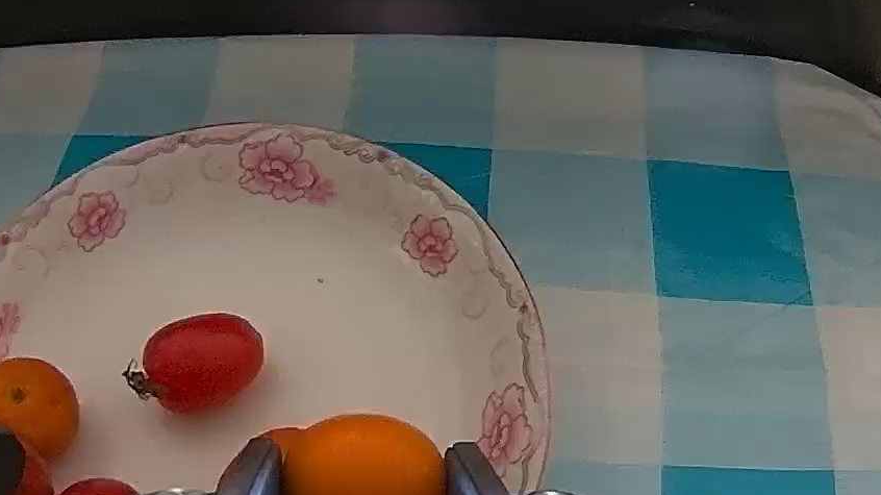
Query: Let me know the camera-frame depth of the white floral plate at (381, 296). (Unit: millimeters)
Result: 234 mm or so.
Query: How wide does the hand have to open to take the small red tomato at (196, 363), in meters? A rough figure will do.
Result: About 0.03 m, judging by the image.
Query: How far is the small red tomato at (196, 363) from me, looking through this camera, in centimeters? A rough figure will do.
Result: 21 cm, roughly.
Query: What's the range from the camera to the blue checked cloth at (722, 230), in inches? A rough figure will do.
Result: Roughly 10 in from the viewpoint.
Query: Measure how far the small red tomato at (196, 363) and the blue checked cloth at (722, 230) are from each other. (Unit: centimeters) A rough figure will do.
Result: Just about 18 cm.
